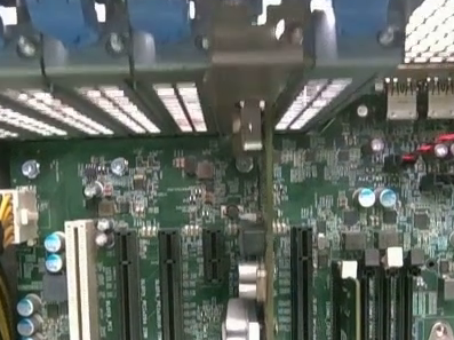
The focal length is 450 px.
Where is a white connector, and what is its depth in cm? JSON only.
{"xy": [24, 196], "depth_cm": 19.7}
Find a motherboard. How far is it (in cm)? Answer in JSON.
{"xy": [432, 269], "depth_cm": 21.4}
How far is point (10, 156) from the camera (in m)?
0.210
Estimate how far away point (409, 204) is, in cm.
21.1
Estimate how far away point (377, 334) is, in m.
0.212
